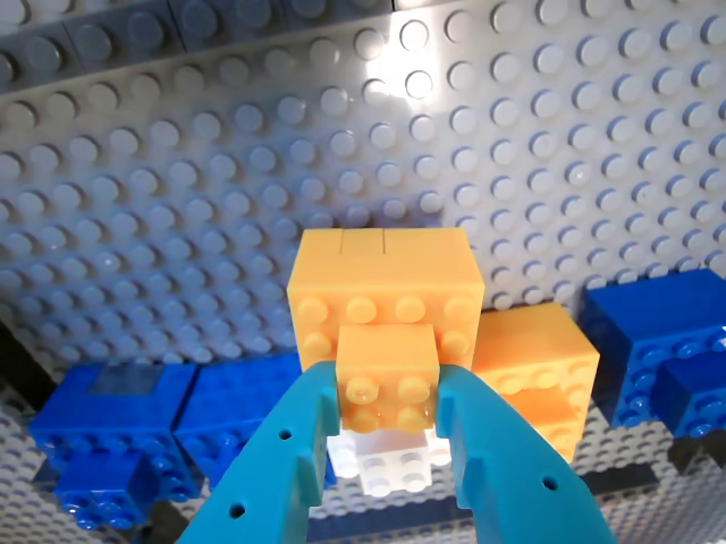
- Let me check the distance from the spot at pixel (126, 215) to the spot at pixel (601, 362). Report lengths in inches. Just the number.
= 4.6
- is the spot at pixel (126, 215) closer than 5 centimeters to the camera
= No
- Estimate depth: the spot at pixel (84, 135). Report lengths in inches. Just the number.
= 3.0
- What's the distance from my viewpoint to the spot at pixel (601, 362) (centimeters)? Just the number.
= 10.2
